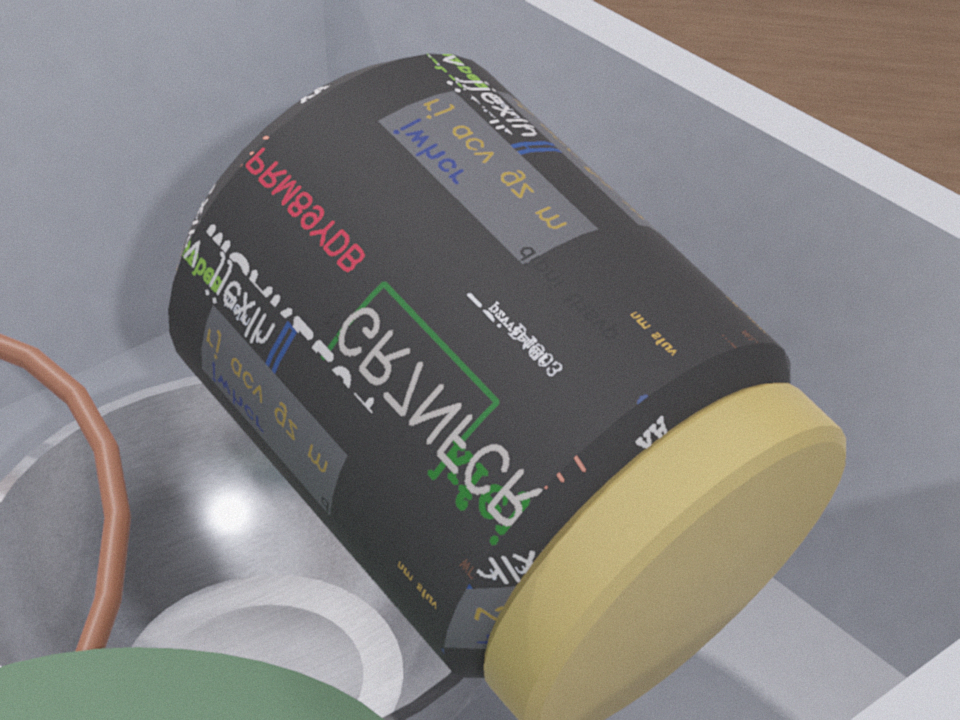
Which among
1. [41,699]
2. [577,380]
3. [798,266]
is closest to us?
[577,380]

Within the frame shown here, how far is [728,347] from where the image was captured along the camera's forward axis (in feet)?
1.030

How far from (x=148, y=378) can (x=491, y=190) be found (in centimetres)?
20.4

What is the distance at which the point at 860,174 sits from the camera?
367 mm

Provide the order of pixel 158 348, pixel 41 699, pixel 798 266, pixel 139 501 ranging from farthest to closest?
1. pixel 158 348
2. pixel 139 501
3. pixel 798 266
4. pixel 41 699

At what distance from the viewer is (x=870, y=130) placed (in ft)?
7.026

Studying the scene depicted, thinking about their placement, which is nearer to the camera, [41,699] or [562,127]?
[41,699]

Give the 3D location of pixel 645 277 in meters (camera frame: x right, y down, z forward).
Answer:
(0.029, -0.014, 0.320)

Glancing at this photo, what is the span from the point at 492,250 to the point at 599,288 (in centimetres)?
2.0

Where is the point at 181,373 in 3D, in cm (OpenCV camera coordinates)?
(-8.2, 0.4, 50.4)

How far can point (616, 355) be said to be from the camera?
0.306m

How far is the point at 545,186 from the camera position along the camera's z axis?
330mm

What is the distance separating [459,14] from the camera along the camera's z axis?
0.449 metres

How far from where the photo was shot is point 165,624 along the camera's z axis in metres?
0.424

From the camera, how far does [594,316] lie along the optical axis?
0.311 m

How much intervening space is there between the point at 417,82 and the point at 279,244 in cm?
4.1

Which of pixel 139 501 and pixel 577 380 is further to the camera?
pixel 139 501

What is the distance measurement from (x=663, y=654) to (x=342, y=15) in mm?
220

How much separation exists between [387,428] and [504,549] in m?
0.030

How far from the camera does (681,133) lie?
15.78 inches

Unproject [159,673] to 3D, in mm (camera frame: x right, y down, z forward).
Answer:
(-60, 59, 343)

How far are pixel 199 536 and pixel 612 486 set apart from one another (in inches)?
6.44

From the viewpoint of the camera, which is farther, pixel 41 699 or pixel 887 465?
pixel 887 465
